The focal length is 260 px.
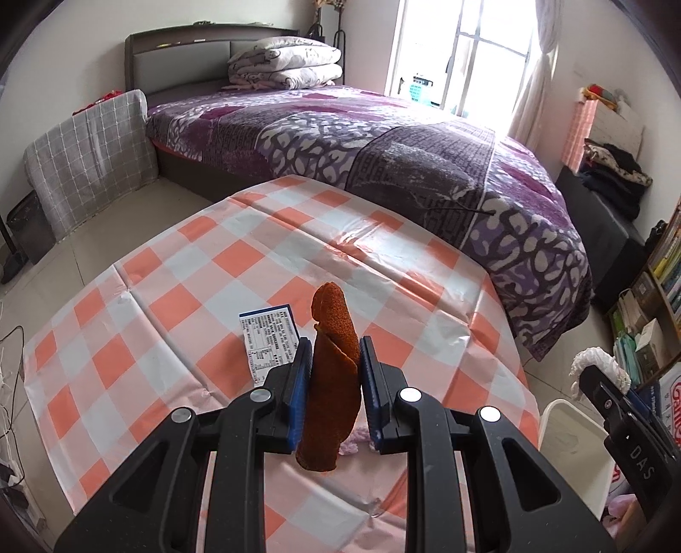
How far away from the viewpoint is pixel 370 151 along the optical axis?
48.8 cm

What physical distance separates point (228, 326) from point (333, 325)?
0.690 feet

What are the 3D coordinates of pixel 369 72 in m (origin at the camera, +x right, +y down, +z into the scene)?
(0.332, -2.032, 1.931)

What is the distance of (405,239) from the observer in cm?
41.4

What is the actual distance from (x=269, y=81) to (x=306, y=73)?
247 millimetres

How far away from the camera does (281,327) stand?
0.264m

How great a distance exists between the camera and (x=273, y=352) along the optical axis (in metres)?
0.244

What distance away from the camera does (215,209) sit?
16.66 inches

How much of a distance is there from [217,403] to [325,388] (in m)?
0.175

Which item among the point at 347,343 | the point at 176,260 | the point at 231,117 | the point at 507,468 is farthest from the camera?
the point at 231,117

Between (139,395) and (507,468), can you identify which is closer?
(507,468)

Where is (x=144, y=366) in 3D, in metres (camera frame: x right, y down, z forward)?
(-0.210, 0.093, 0.222)

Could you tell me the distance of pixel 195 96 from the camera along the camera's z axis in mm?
1166

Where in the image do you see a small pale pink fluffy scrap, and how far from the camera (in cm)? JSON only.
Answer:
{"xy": [356, 443], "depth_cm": 20.1}

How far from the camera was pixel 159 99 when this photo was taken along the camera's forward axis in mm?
1008

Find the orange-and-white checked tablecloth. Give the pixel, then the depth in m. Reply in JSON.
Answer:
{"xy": [170, 306], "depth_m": 0.279}

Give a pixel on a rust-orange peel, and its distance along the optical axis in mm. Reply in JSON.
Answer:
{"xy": [330, 374], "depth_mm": 101}

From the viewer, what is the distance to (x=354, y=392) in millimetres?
102

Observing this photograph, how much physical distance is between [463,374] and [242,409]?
0.855 feet

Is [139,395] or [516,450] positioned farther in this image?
[139,395]
